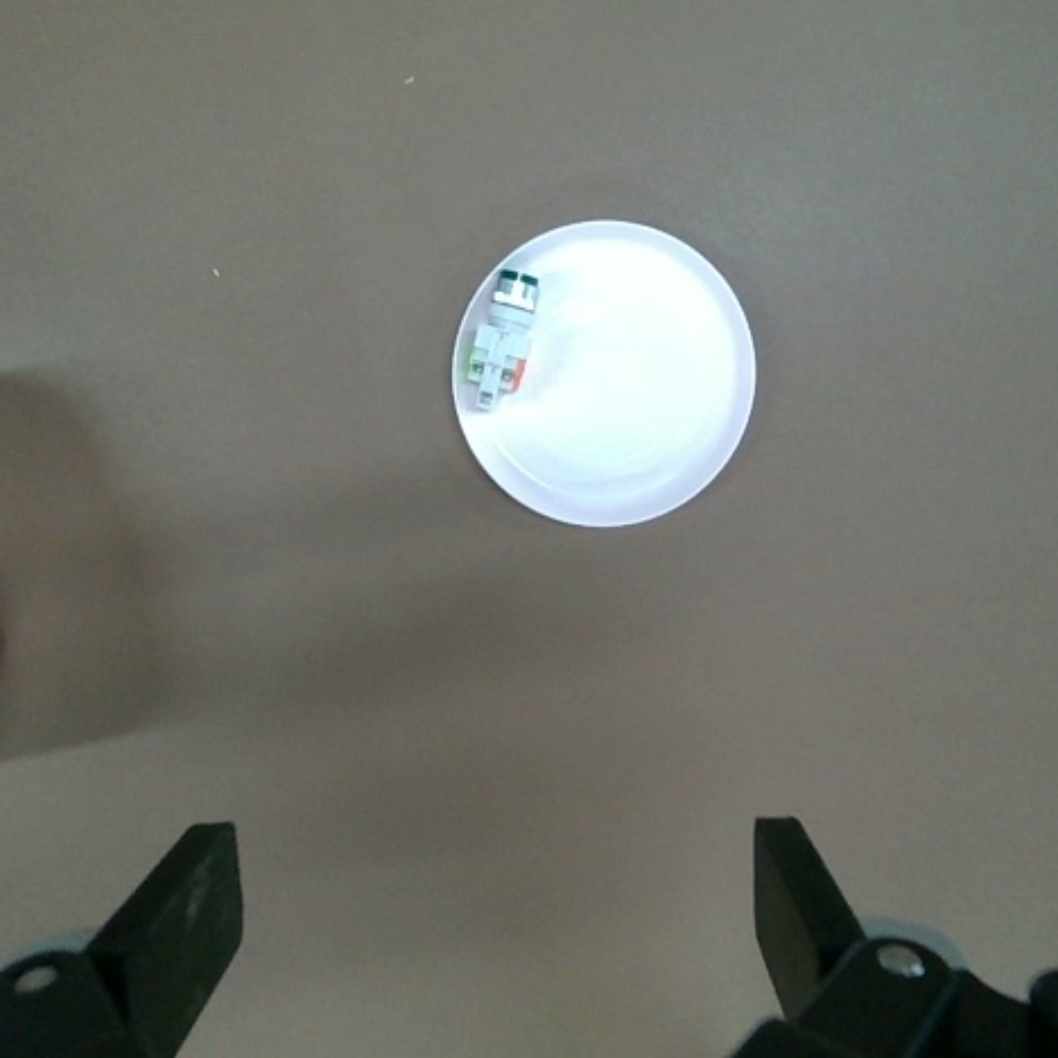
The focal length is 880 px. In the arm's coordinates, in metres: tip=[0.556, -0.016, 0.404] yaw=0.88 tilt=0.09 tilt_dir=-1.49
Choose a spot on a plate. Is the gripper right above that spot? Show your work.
Plate: pixel (627, 414)
Going straight down, the gripper lands at: (572, 499)
Error right in the picture ~ 0.036 m
Error up in the picture ~ 0.053 m
Picture right, in the arm's axes = (cos(yaw), sin(yaw)) = (cos(0.88), sin(0.88)) = (0.637, 0.771)
Picture up, in the arm's axes = (-sin(yaw), cos(yaw)) = (-0.771, 0.637)
Move = error right * picture right + error up * picture up = 0.036 * (0.637, 0.771) + 0.053 * (-0.771, 0.637) = (-0.018, 0.062) m
Target = tip + move = (0.556, -0.016) + (-0.018, 0.062) = (0.538, 0.046) m
Distance to move = sqrt((-0.018)**2 + 0.062**2) = 0.065 m
Lined up (within 0.02 m)? 0.065 >= 0.02, so no
